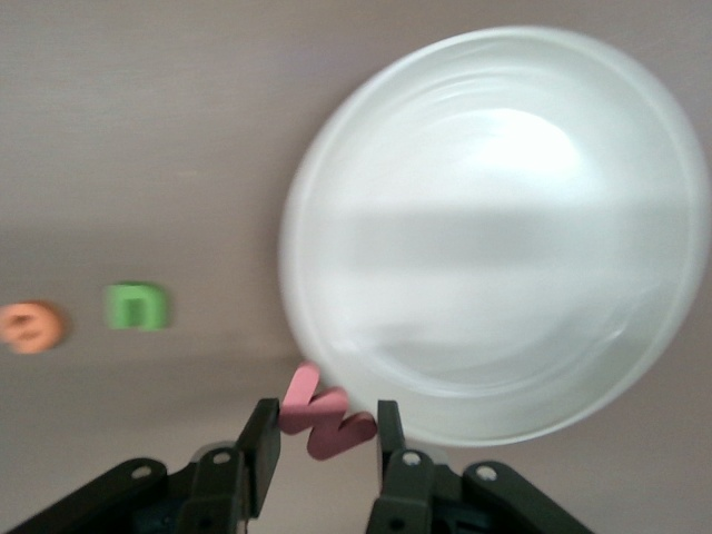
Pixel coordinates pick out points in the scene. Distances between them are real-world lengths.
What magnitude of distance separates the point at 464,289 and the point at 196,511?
166mm

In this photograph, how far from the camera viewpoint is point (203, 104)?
200mm

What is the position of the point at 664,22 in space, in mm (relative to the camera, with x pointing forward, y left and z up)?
(205, -147, 118)

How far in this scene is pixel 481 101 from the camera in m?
0.201

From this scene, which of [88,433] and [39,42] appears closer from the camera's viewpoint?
[39,42]

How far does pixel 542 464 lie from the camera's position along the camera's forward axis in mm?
258

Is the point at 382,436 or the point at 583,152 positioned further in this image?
the point at 583,152

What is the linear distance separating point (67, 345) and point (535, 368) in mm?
251

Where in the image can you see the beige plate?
(501, 223)

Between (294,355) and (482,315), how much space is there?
103mm

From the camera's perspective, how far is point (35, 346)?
0.214 meters

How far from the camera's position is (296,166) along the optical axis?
0.209 metres

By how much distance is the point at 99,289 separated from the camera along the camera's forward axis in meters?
0.217

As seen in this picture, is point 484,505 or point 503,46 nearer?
point 484,505

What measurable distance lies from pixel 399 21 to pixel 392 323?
0.477 ft

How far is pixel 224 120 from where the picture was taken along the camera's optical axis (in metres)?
0.202

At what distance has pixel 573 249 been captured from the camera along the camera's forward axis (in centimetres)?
22.3

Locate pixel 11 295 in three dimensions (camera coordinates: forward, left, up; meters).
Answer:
(0.214, 0.175, -0.013)
